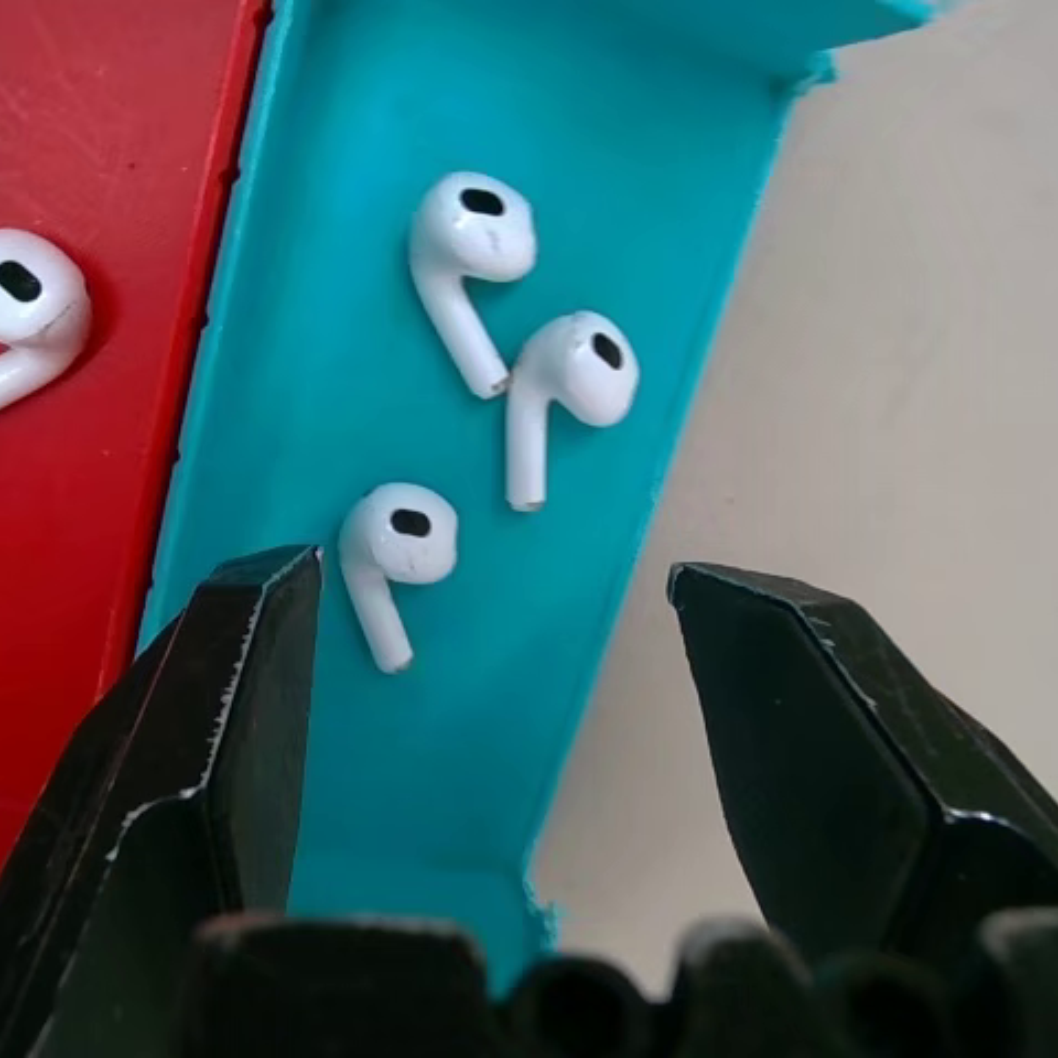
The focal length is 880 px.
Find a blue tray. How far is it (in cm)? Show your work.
Position in the image: (631, 120)
Opposite edges: (212, 295), (659, 478)
Apparent span = sqrt((659 - 212)^2 + (478 - 295)^2) = 483 px
Actual span: about 7.5 cm
Distance = focal length * actual span / apparent span = 880 * 7.5 / 483 = 13.7 cm
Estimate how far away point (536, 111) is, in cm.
12.5
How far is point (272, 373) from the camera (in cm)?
12.9
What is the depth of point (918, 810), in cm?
6.1
